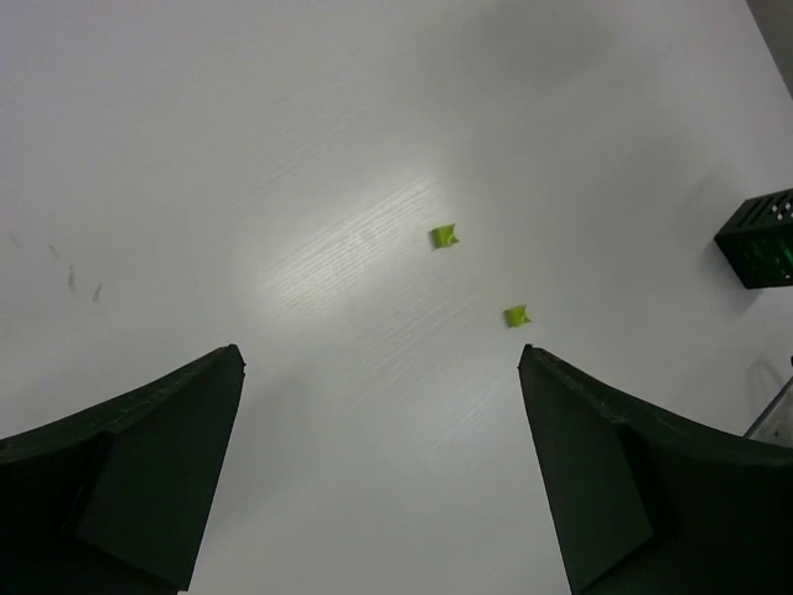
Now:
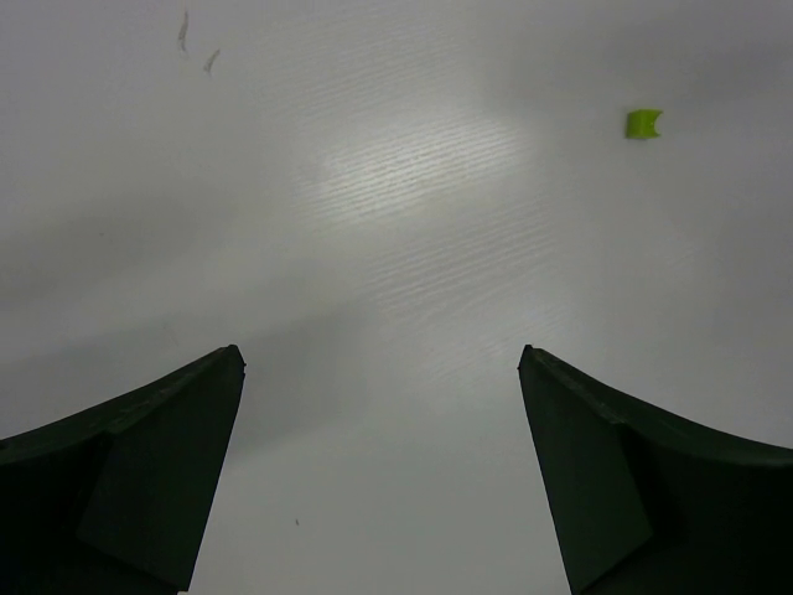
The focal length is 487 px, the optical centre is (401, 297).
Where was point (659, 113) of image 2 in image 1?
[453, 226]
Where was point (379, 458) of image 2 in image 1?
[310, 556]
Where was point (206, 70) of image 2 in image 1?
[94, 300]
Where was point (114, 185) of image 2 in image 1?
[38, 405]
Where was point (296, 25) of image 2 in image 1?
[156, 249]
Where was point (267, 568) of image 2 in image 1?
out of view
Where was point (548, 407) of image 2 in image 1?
on the gripper
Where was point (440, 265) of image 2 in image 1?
[316, 387]
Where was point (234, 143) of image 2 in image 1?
[128, 346]
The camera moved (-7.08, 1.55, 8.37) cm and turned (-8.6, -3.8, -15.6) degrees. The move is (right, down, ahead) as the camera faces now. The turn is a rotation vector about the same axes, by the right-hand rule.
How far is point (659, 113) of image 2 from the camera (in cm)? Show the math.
Match in image 1: (453, 226)
Lens distortion: small
With the camera's turn undone = (453, 226) rotated by (8.6, 3.8, 15.6) degrees = (516, 171)
Parallax in x = 516 - 659 = -143 px
Pixels from centre = 516 - 401 = 115 px
Depth = (focal length * move right - pixels from centre * move ahead) / parallax = (487 * (-7.08) - 115 * 8.37) / (-143) = (-3447.96 - 962.55) / (-143) = -4410.51 / (-143) = 30.8 cm
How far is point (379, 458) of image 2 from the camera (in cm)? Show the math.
Match in image 1: (310, 556)
Lens distortion: small
With the camera's turn undone = (310, 556) rotated by (8.6, 3.8, 15.6) degrees = (295, 440)
Parallax in x = 295 - 379 = -84 px
Pixels from centre = 295 - 401 = -106 px
Depth = (focal length * move right - pixels from centre * move ahead) / parallax = (487 * (-7.08) - (-106) * 8.37) / (-84) = (-3447.96 - (-887.22)) / (-84) = -2560.74 / (-84) = 30.5 cm
